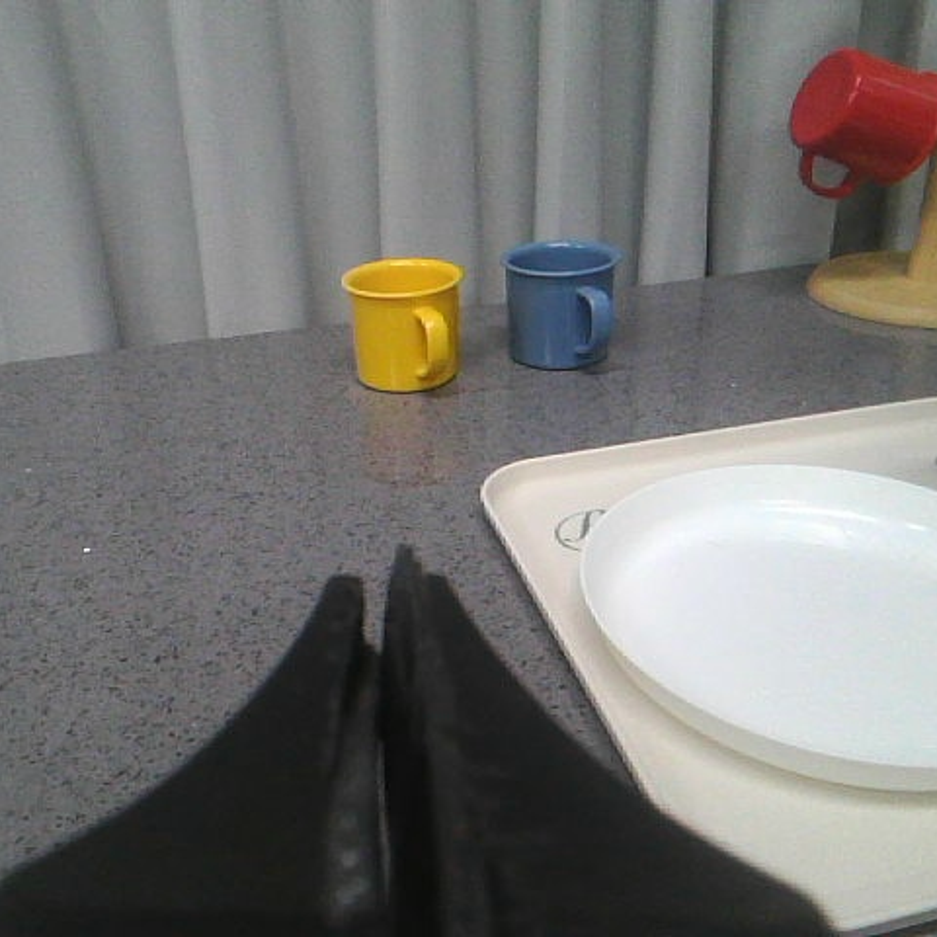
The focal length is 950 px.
### Which vertical direction in the frame gets the wooden mug stand near (930, 287) over to the tray near (887, 859)?
down

### To place the wooden mug stand near (930, 287) at the horizontal centre of the image, should we move it left or right?
left

### Which vertical direction in the image is the wooden mug stand near (930, 287) from the red mug near (869, 116)? Answer up or down.
down

### compared to the round white plate near (816, 615), is the red mug near (869, 116) farther from or closer to the camera?
farther

### The round white plate near (816, 615) is the goal; which way does the wooden mug stand near (930, 287) move relative to the camera: farther or closer?
closer

### At a 5cm opening, is the red mug near (869, 116) narrow enough for the gripper fingers? Write 1 for yes and 0 for no.
0

### Starting at the round white plate near (816, 615) in the picture, would you move down or up to reach the wooden mug stand near (930, 287)?
up

